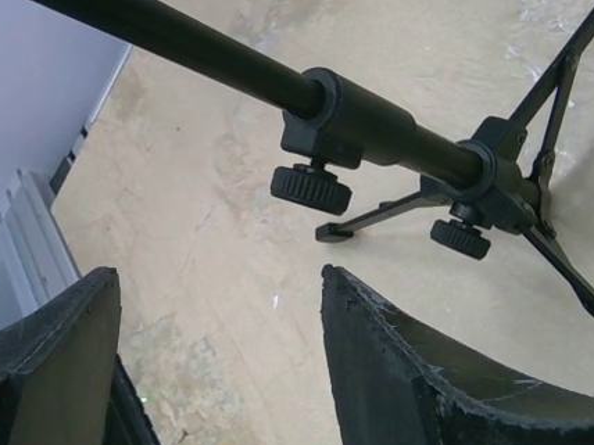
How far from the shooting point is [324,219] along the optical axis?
0.353 m

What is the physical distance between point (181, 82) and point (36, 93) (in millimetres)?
198

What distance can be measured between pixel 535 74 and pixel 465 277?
9.8 cm

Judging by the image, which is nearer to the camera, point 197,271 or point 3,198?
point 197,271

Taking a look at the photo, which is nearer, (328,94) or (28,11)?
(328,94)

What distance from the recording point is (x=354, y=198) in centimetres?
34.1

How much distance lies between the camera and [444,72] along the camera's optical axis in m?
0.317

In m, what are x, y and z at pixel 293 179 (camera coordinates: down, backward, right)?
(-0.012, -0.166, -0.001)

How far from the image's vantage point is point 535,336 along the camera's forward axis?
0.270m

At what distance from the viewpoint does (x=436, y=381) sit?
0.266ft

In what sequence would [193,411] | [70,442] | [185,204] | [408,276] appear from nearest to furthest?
[70,442], [408,276], [193,411], [185,204]

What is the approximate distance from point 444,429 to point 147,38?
90 mm

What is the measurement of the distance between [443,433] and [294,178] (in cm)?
10.1

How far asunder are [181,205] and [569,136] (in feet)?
0.866

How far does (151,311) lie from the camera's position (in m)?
0.445

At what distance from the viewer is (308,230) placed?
0.359m

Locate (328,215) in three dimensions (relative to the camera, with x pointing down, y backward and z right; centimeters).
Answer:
(-0.4, -35.2, 1.7)

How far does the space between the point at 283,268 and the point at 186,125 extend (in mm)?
153

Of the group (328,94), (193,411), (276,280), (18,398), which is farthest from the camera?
(193,411)

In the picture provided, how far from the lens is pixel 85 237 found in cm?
52.7

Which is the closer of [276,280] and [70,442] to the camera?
[70,442]

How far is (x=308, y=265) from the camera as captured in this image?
35.5 cm

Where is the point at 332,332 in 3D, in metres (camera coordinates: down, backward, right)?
(0.025, -0.141, 0.008)
